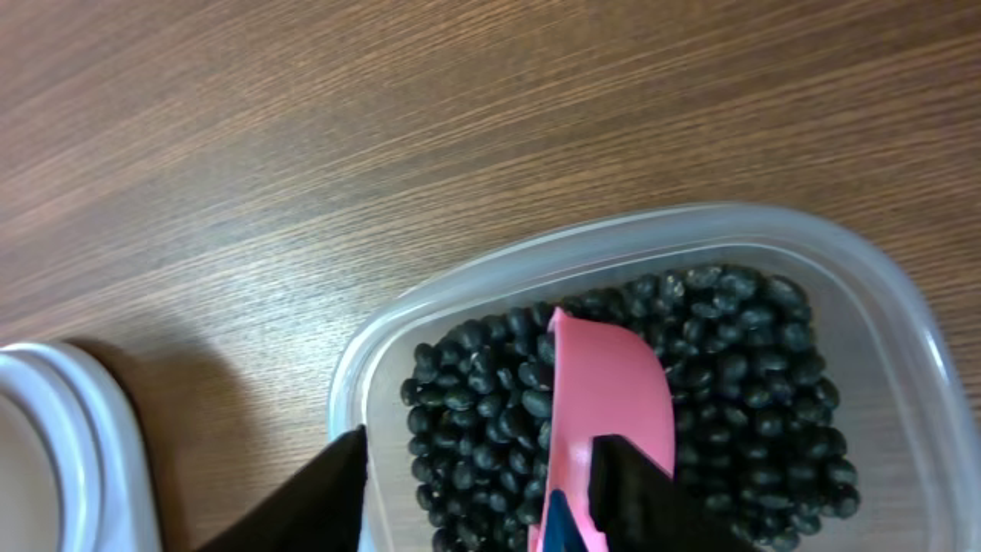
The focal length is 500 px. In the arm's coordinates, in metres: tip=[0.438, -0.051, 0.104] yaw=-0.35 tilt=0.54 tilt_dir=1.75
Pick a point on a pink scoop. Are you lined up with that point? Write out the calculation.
Pink scoop: pixel (610, 399)
Where the gripper would land: (541, 397)
Gap right in the image ≈ 0.020 m
Gap up in the image ≈ 0.003 m
Image right, in the arm's axes = (cos(yaw), sin(yaw)) = (cos(-0.35), sin(-0.35)) = (0.939, -0.343)
Image up, in the arm's axes = (-sin(yaw), cos(yaw)) = (0.343, 0.939)
Move = gap right · image right + gap up · image up = 0.020 · (0.939, -0.343) + 0.003 · (0.343, 0.939) = (0.020, -0.004) m
Goal = tip + move = (0.438, -0.051) + (0.020, -0.004) = (0.458, -0.055) m
Length of the move = √(0.020² + (-0.004)²) = 0.02040 m
Lined up (within 0.02 m)? 0.02040 ≥ 0.02, so no
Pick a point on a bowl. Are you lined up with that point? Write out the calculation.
Bowl: pixel (905, 422)
Where the gripper would land: (541, 397)
Gap right in the image ≈ 0.115 m
Gap up in the image ≈ -0.011 m
Image right, in the arm's axes = (cos(yaw), sin(yaw)) = (cos(-0.35), sin(-0.35)) = (0.939, -0.343)
Image up, in the arm's axes = (-sin(yaw), cos(yaw)) = (0.343, 0.939)
Move = gap right · image right + gap up · image up = 0.115 · (0.939, -0.343) + (-0.011) · (0.343, 0.939) = (0.104, -0.050) m
Goal = tip + move = (0.438, -0.051) + (0.104, -0.050) = (0.542, -0.101) m
Length of the move = √(0.104² + (-0.050)²) = 0.115 m
Lined up (within 0.02 m)? 0.115 ≥ 0.02, so no
